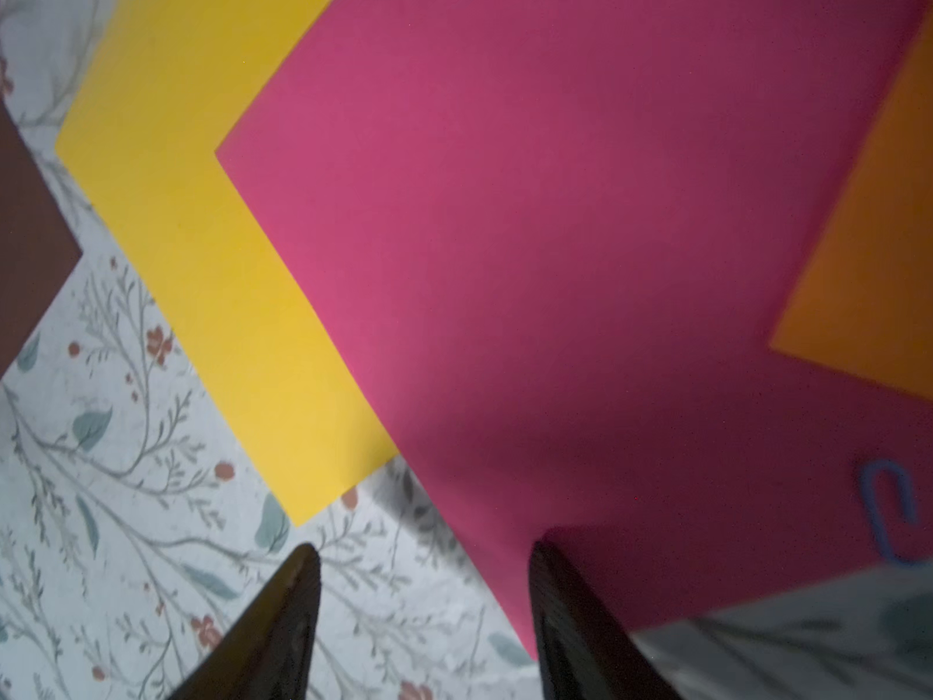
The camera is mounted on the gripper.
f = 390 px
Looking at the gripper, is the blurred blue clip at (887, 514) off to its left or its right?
right

